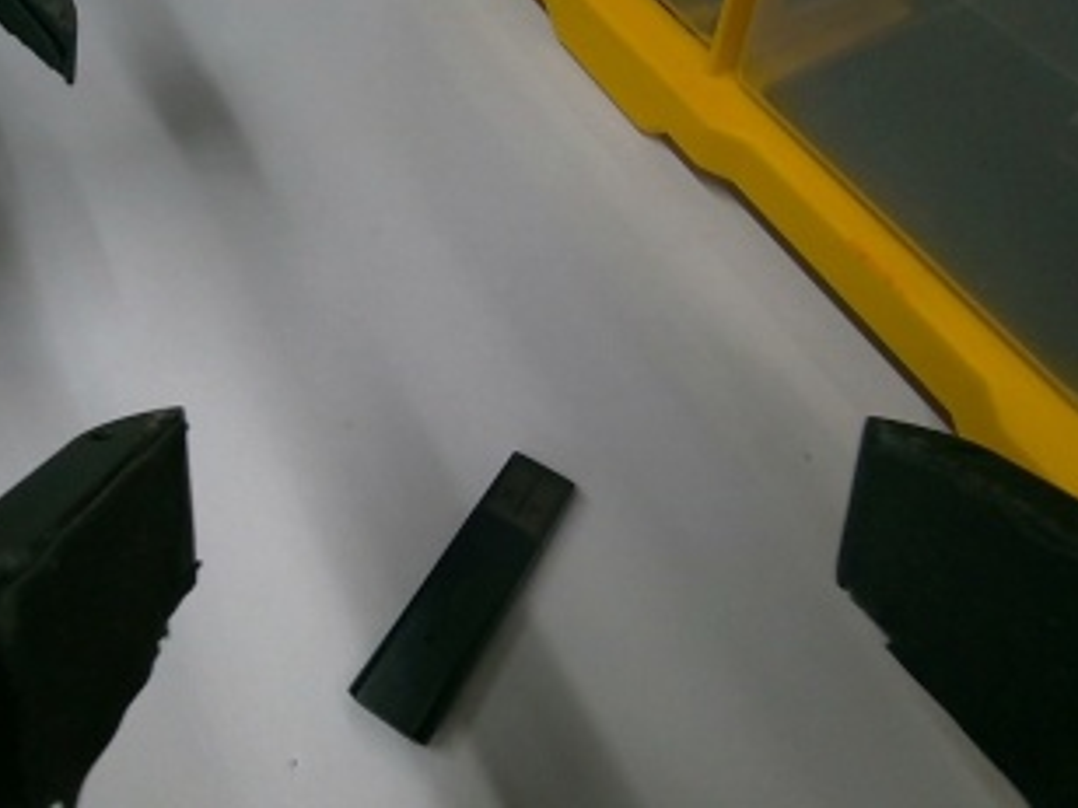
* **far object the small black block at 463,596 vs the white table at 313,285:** the white table
